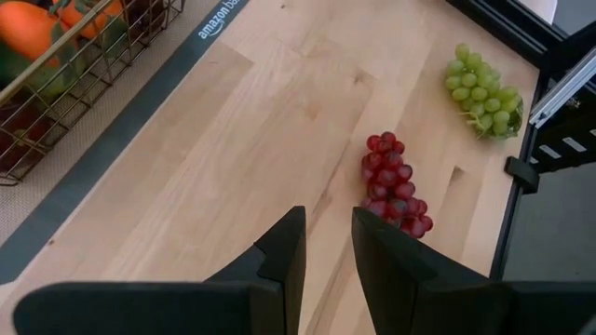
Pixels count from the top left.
Query: The spot at pixel (248, 100) — depth, in m? Roughly is fine.
Result: 0.33 m
Query: Figure out whether the spot at pixel (493, 183) or the spot at pixel (198, 260) is nearer the camera.
Result: The spot at pixel (198, 260)
Query: What's the distance from my viewpoint to the spot at pixel (217, 255), in m? Roughly is fine.
Result: 0.28 m
Query: the spot at pixel (398, 104) or the spot at pixel (37, 96) nearer to camera
Result: The spot at pixel (37, 96)
